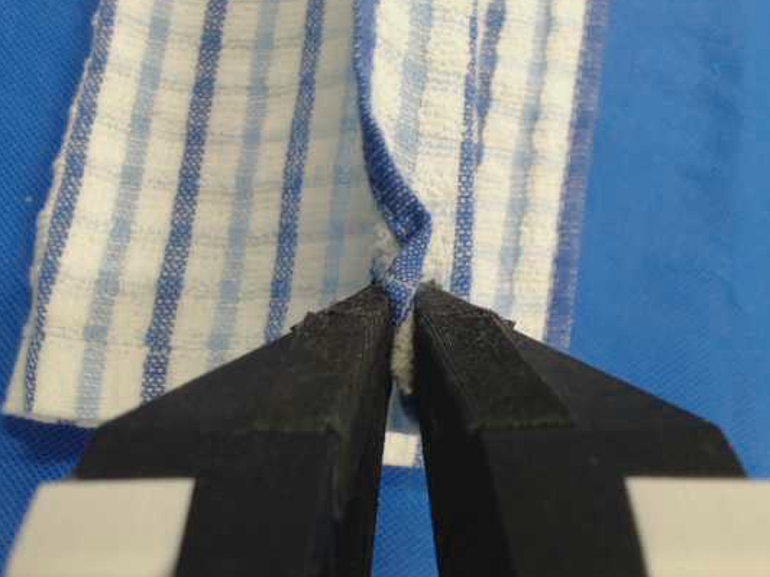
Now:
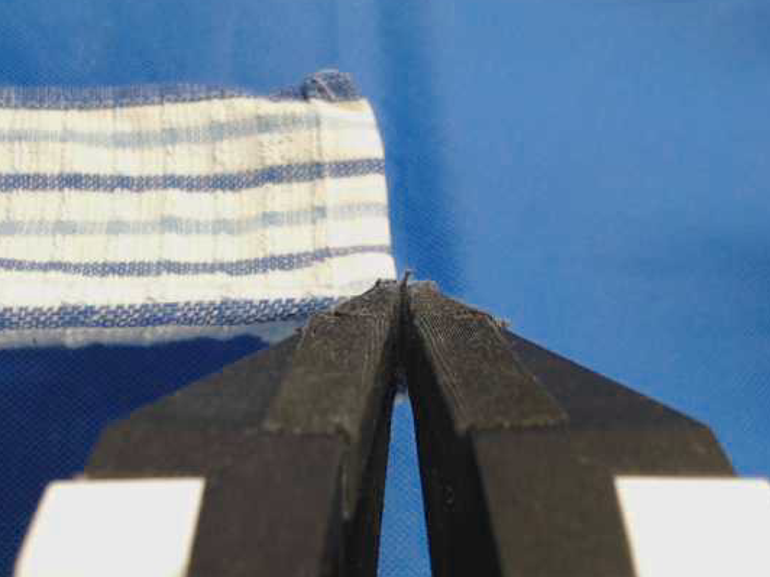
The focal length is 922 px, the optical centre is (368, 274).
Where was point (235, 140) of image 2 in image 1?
out of view
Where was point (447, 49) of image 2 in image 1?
out of view
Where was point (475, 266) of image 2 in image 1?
out of view
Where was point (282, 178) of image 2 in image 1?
out of view
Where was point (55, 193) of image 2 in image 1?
out of view
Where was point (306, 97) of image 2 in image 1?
out of view
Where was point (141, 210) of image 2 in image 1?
out of view
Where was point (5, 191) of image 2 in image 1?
out of view
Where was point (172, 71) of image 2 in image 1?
out of view
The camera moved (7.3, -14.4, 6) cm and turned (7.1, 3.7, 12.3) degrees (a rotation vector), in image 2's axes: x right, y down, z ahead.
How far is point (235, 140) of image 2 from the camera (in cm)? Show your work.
Same point in image 1: out of view, so can't triangulate
Depth by eye ≈ 25.4 cm
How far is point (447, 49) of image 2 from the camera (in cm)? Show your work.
Same point in image 1: out of view, so can't triangulate
Depth by eye ≈ 27.8 cm
